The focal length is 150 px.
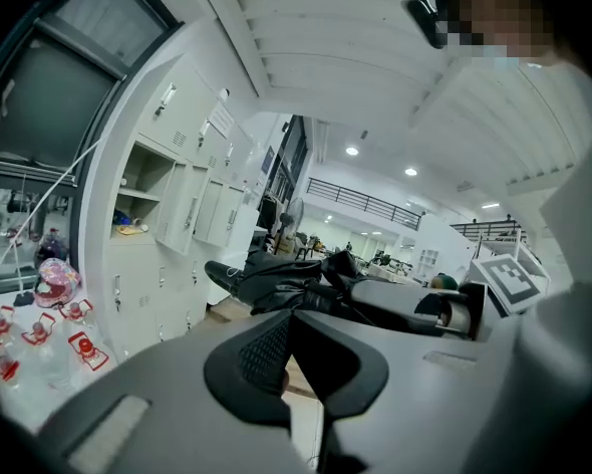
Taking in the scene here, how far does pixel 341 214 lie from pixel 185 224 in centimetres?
559.4

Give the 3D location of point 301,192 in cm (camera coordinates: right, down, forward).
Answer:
(21.1, -167.1, 552.9)

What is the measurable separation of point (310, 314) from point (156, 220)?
895 millimetres

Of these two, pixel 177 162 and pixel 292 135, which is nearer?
pixel 177 162

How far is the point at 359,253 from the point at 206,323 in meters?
5.666

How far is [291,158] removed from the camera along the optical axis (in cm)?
432.1

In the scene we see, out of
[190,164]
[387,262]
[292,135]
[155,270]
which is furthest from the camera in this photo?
[387,262]

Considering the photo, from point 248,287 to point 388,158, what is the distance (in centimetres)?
607.9

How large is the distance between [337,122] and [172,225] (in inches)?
75.52

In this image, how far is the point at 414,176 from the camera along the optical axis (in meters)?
4.688

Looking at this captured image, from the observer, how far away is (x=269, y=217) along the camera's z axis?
8.890 feet

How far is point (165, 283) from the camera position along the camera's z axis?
0.716 meters

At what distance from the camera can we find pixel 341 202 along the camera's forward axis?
5593mm

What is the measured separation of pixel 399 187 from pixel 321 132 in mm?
3795

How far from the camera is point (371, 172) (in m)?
5.461

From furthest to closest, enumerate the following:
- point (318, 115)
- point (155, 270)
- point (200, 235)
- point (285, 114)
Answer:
point (285, 114)
point (318, 115)
point (200, 235)
point (155, 270)

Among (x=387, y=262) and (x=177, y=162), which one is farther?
(x=387, y=262)

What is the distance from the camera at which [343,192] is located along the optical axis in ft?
18.311

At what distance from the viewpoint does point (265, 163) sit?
2326 mm

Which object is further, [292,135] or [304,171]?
[304,171]

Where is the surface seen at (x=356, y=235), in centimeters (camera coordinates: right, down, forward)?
(237.1, -6.3, 571.5)

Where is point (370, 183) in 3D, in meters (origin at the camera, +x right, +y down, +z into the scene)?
(2.953, -2.118, 5.498)

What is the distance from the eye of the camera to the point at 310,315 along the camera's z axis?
0.309ft
